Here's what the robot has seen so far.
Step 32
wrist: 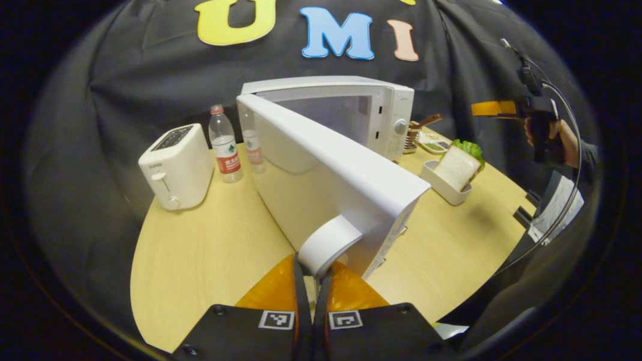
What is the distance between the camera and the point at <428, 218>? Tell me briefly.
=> About 40.0 cm from the camera.
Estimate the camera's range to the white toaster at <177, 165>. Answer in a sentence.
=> The camera is 32.7 cm from the white toaster at <177, 165>.
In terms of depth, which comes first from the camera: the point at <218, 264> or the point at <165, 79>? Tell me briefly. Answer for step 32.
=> Looks like the point at <218, 264>.
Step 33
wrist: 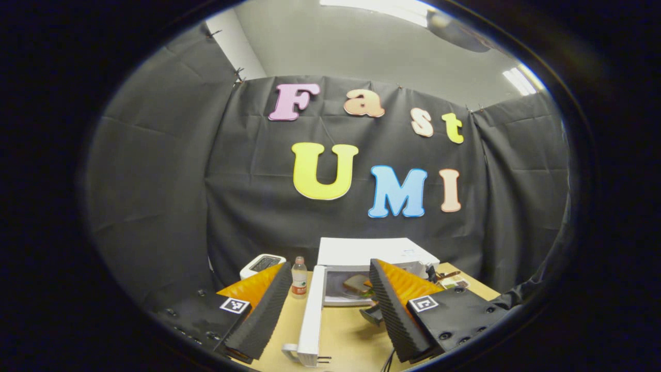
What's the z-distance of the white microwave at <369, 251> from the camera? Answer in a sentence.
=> It's 56.4 cm away.
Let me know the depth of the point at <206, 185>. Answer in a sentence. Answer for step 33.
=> It's 72.9 cm away.
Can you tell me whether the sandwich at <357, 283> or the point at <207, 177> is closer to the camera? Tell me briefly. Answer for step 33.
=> The sandwich at <357, 283>, I think.
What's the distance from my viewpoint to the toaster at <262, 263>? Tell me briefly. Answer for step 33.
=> Around 53.8 cm.
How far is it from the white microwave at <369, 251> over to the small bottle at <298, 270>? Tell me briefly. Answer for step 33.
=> Roughly 28.0 cm.
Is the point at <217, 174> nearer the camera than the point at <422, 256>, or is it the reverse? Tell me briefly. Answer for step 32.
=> The point at <422, 256>, by the look of it.
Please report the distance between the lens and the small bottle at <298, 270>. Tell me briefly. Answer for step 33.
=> About 54.1 cm.
